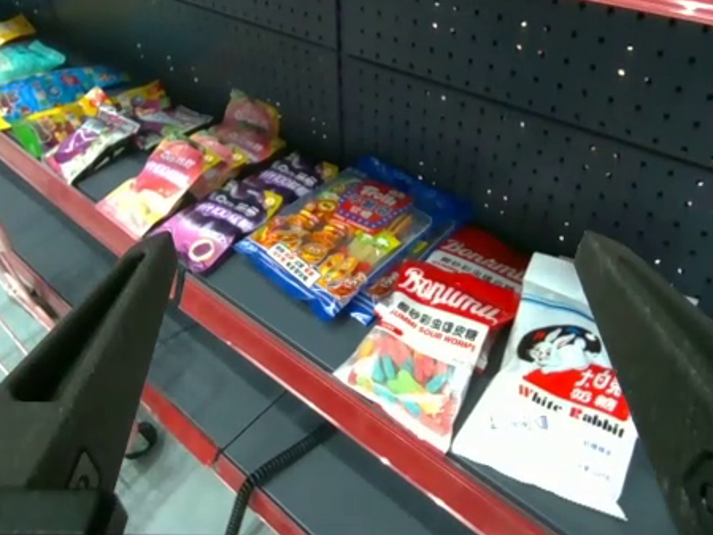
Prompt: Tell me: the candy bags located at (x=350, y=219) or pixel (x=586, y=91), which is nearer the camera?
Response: Pixel (x=586, y=91).

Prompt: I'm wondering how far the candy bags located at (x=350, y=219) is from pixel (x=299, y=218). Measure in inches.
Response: Just about 2.5 in.

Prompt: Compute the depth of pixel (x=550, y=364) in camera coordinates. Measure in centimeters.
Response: Depth: 47.8 cm.

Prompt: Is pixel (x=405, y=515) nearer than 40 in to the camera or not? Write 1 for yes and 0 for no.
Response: 1

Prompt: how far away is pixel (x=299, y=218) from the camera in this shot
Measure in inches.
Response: Roughly 25.2 in from the viewpoint.

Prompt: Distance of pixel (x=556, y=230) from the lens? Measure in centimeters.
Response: It's about 61.7 cm away.

